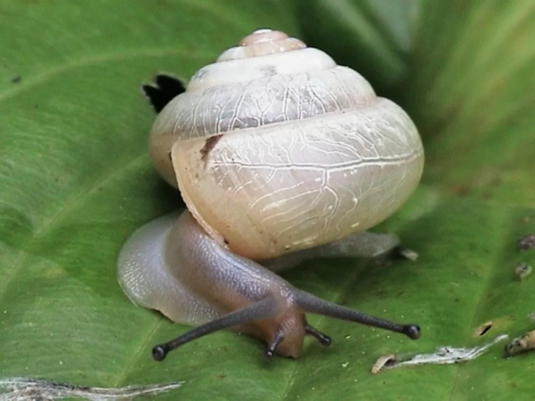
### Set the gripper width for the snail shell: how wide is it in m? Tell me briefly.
Just about 0.017 m.

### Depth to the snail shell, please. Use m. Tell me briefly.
Maybe 0.064 m.

